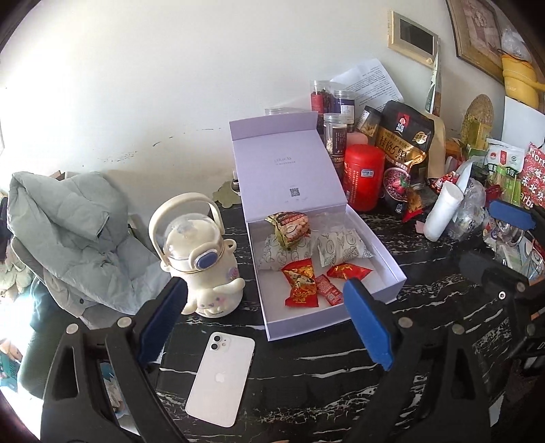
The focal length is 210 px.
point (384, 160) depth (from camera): 16.9 inches.
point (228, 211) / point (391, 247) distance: 16.7 inches.
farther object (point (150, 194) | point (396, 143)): Point (150, 194).
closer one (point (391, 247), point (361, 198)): Point (391, 247).
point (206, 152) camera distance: 25.8 inches.
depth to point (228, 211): 22.4 inches.
